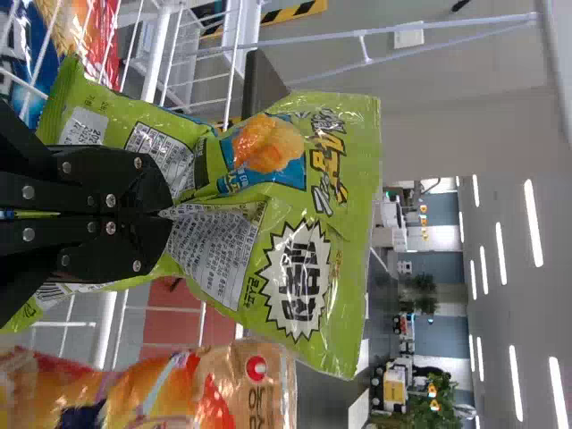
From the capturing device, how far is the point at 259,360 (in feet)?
0.651

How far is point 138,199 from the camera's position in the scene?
5.81 inches

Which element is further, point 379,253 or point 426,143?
point 379,253

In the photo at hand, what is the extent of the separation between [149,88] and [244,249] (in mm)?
258

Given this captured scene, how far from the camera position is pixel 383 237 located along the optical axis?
699.8 cm

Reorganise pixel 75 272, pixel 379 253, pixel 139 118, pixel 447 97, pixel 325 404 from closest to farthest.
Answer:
pixel 75 272 < pixel 139 118 < pixel 447 97 < pixel 325 404 < pixel 379 253

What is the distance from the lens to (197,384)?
0.616ft

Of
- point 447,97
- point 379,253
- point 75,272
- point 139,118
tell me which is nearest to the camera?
point 75,272

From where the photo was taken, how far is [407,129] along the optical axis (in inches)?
60.27

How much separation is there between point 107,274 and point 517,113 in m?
1.617

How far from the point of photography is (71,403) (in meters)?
0.188

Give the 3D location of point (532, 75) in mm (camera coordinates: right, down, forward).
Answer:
(856, -485, 1232)

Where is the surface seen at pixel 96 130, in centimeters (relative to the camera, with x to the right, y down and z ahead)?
(-9.1, -3.9, 16.3)

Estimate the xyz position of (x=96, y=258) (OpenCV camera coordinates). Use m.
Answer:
(-0.069, 0.017, 0.125)

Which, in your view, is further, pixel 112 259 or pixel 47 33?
pixel 47 33

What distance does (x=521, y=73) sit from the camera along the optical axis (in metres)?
1.247

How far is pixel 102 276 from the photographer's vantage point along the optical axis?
127 mm

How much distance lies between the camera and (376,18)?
1.530 metres

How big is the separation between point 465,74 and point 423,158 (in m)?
0.489

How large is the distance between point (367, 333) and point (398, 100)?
18.336 feet

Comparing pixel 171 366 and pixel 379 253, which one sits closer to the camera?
pixel 171 366

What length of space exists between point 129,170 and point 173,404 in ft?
0.411

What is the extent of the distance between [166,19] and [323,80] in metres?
1.281
